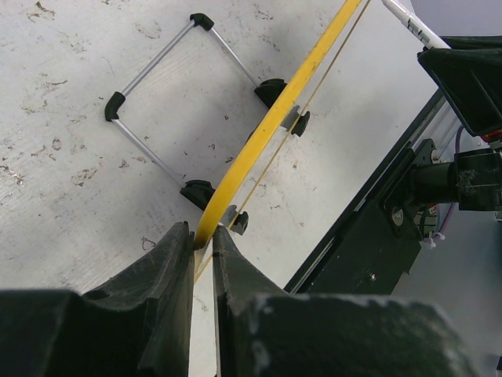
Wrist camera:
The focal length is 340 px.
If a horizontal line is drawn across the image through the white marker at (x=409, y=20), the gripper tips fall below it.
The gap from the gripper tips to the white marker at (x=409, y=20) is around 25.4 centimeters.
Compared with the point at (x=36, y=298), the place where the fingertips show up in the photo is higher.
